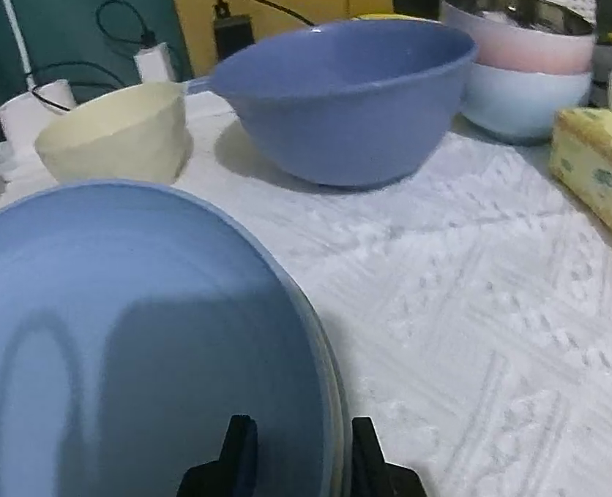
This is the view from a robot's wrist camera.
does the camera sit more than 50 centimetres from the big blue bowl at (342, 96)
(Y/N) N
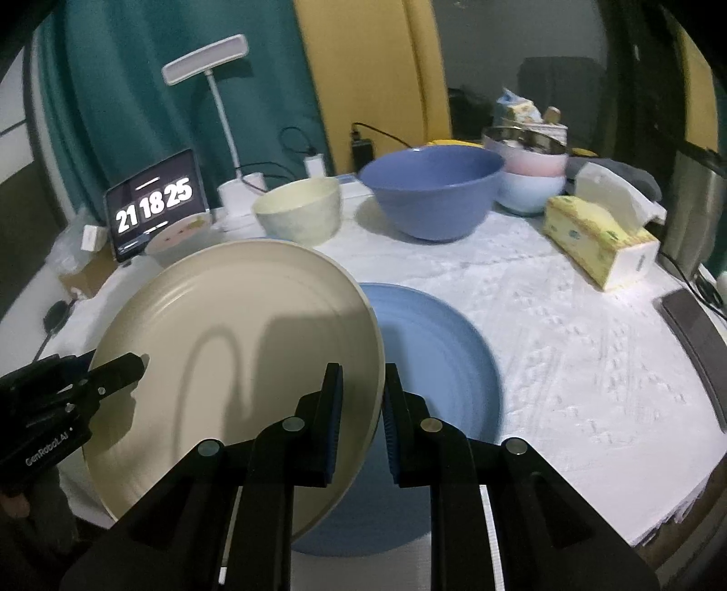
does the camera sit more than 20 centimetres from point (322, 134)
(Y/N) Y
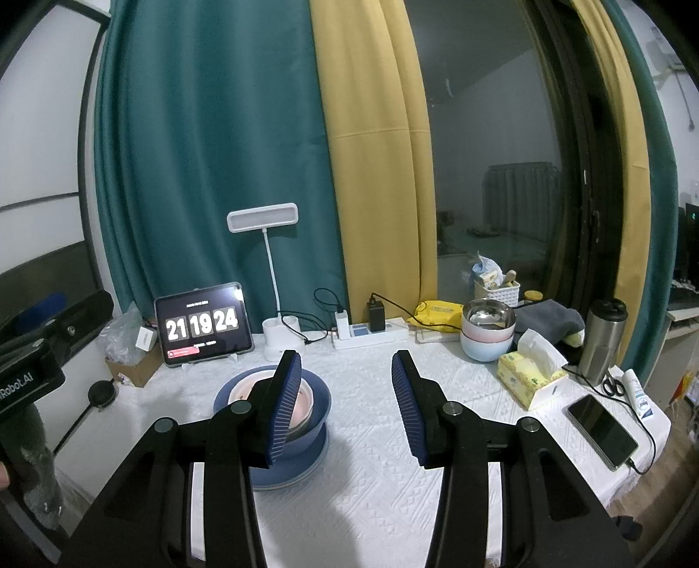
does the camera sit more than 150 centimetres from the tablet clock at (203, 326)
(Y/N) N
